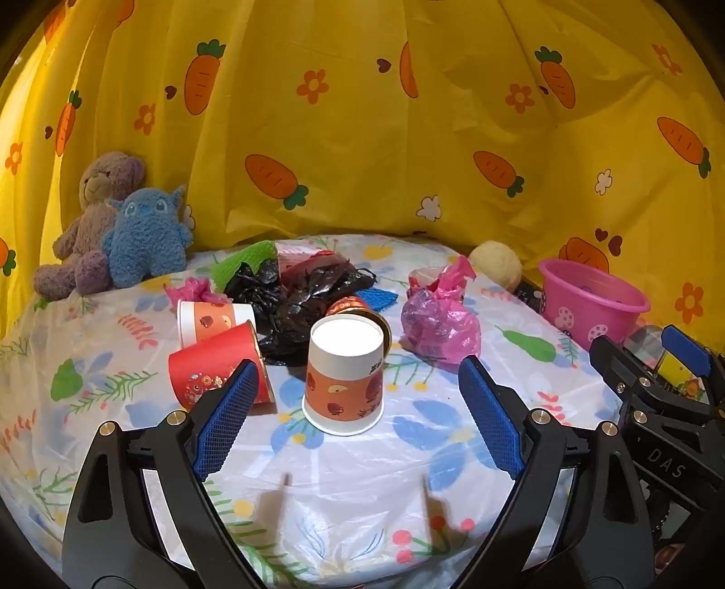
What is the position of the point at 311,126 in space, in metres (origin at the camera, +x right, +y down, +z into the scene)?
(-0.102, -0.344, 0.508)

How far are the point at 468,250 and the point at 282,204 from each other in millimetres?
476

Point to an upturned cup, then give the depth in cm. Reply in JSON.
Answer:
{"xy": [342, 373], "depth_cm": 18.3}

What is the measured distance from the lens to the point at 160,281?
0.396 metres

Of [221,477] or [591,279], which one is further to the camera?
[591,279]

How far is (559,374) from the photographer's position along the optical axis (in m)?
0.262

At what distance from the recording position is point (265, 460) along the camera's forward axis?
17.1 centimetres

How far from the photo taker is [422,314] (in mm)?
277

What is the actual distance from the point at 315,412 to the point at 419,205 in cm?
47.9

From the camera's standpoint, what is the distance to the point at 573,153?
0.496 metres

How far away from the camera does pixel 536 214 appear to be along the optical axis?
648 mm

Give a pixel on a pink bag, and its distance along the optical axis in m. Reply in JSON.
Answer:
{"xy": [438, 324], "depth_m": 0.270}

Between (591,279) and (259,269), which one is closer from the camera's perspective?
(259,269)

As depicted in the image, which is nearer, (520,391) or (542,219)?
(520,391)

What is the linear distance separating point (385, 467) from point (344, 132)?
0.550m

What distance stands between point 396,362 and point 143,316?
367 mm

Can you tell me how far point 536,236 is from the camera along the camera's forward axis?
0.668m

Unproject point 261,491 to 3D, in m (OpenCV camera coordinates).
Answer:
(-0.069, 0.143, 0.146)

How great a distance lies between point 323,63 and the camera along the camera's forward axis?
0.431 m
